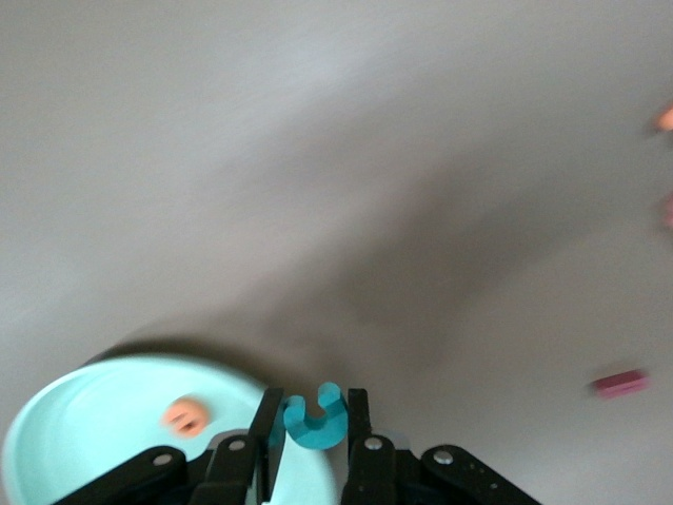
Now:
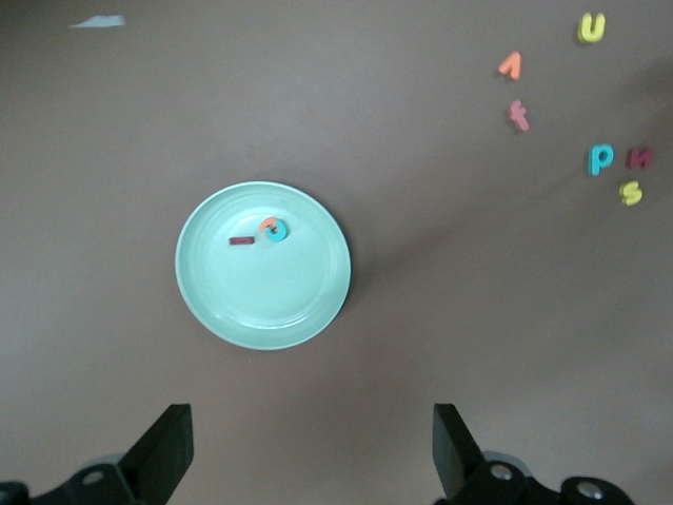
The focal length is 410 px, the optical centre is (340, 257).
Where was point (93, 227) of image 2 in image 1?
out of view
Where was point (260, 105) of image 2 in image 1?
[142, 198]
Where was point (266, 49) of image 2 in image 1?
[140, 80]
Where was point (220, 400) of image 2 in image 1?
out of view
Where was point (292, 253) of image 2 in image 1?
hidden
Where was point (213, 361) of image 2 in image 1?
out of view
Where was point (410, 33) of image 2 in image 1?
[460, 36]
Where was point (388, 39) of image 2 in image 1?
[409, 52]
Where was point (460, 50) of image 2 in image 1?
[575, 73]
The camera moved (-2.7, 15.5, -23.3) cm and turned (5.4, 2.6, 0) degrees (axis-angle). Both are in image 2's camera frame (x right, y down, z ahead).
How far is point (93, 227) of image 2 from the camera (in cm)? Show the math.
In image 1: out of view, so can't triangulate
Depth ~ 47.3 cm
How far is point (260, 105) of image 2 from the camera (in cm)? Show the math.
In image 1: (142, 198)
Lens distortion: small
With the camera's turn undone = (142, 198) rotated by (-5.4, -2.6, 0) degrees = (120, 236)
Parallax in x = 120 - 260 = -140 px
Pixels from centre = 120 - 340 = -220 px
Depth = (focal length * move right - pixels from centre * move ahead) / parallax = (410 * (-2.7) - (-220) * (-23.3)) / (-140) = (-1107 - 5126) / (-140) = -6233 / (-140) = 44.5 cm
